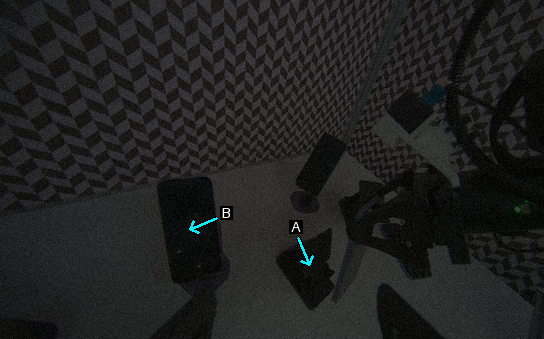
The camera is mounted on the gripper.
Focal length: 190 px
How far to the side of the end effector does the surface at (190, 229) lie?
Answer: left 15.1 centimeters
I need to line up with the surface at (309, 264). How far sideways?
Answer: right 3.3 centimeters
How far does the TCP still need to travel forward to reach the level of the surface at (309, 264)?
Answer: 16.8 centimeters
